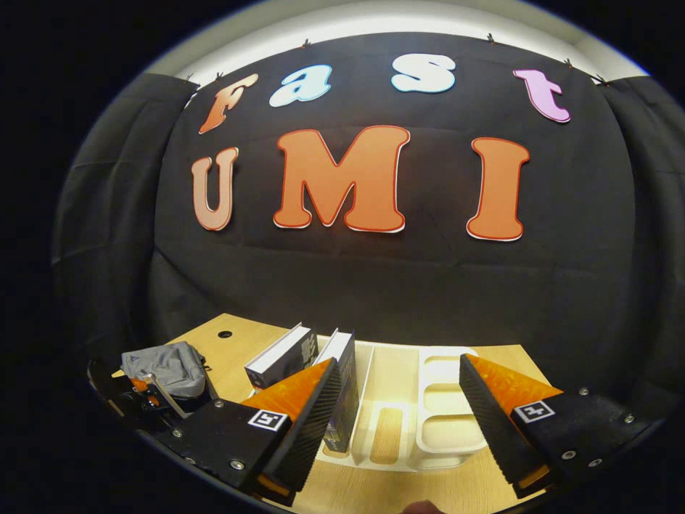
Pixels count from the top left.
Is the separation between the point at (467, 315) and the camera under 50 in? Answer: yes
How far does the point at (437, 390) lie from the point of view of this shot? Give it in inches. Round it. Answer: 11 in
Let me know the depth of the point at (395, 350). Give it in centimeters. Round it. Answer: 37 cm
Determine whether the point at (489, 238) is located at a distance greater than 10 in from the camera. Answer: yes
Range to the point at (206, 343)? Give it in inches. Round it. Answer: 26 in
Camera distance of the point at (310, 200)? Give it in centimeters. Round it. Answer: 60 cm
